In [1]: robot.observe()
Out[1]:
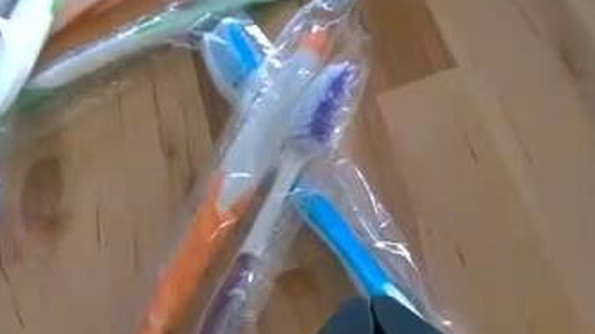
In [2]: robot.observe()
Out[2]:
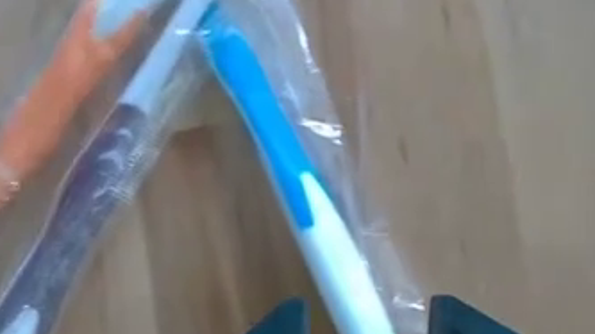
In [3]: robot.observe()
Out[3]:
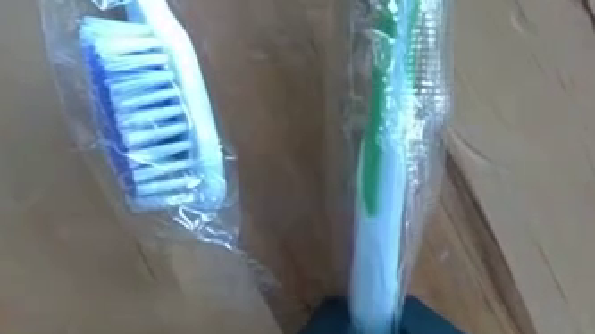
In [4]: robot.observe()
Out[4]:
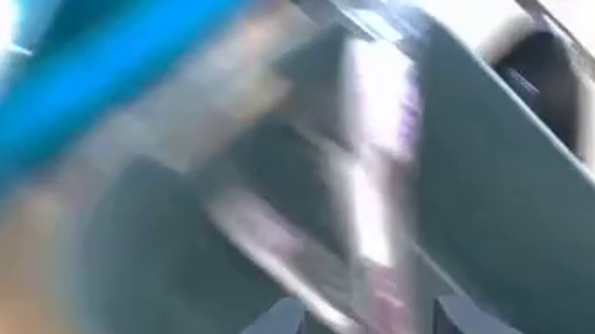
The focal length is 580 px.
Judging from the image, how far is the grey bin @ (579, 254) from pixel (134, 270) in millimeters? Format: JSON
{"value_mm": 154}
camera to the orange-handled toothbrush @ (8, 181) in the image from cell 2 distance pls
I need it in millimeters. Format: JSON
{"value_mm": 138}
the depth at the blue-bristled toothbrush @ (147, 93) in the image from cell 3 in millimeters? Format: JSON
{"value_mm": 80}
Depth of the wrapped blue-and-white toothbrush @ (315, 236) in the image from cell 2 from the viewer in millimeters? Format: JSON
{"value_mm": 124}
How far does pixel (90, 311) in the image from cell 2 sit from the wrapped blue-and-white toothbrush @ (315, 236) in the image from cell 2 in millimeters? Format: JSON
{"value_mm": 55}
